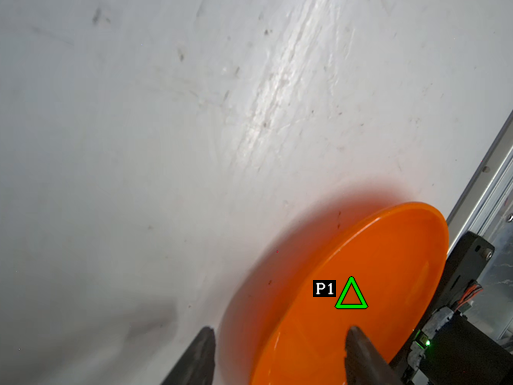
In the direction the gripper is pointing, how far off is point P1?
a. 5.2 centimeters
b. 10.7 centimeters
a
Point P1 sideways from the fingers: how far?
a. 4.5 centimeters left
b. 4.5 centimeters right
b
